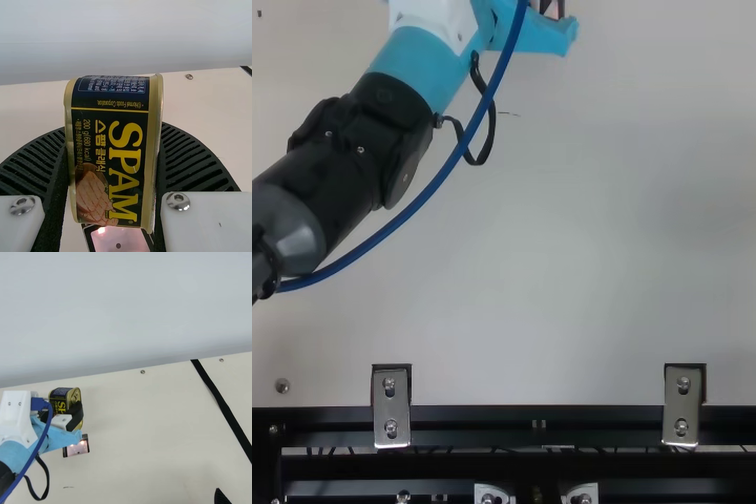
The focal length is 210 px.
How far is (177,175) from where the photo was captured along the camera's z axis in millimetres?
88

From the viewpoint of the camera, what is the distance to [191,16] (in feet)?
1.214

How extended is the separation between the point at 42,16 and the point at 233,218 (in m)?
0.309

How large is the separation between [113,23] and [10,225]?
32.4cm

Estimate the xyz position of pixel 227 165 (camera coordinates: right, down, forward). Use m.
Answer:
(0.133, 0.052, 0.266)

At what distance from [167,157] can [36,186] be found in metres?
0.059

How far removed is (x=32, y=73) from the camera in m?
0.326

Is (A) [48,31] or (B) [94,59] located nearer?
(A) [48,31]

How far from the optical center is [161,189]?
0.081m

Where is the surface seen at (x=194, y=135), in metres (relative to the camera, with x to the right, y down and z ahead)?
(0.097, 0.014, 0.288)

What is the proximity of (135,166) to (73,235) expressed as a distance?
12.4cm

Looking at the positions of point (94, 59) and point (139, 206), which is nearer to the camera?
point (139, 206)

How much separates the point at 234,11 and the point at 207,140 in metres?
0.292

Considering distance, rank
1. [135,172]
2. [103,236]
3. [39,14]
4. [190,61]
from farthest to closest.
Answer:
[190,61]
[39,14]
[103,236]
[135,172]

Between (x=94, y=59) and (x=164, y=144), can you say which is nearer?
(x=164, y=144)

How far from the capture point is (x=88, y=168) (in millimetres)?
107

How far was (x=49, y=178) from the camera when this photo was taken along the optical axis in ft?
0.285

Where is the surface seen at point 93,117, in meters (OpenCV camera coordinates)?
(-0.015, -0.004, 0.098)

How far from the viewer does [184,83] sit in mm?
361

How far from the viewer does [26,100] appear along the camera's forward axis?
270 mm

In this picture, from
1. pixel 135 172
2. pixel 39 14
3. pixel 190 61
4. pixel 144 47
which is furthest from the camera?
pixel 190 61

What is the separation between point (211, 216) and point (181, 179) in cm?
2.5

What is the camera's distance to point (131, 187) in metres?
0.107
